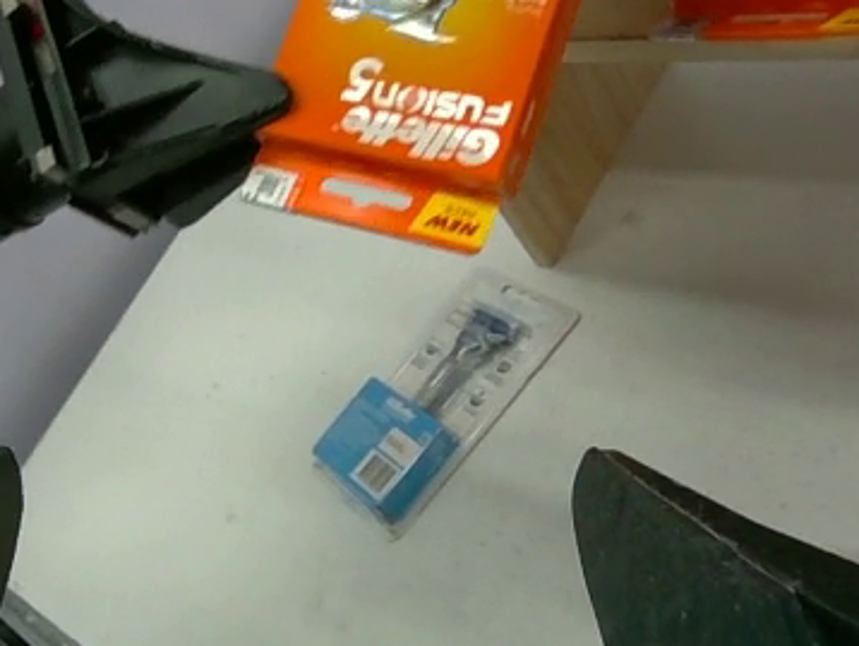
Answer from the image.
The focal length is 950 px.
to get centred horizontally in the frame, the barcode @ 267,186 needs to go right.
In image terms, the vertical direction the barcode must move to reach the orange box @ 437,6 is up.
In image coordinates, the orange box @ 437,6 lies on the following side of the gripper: right.
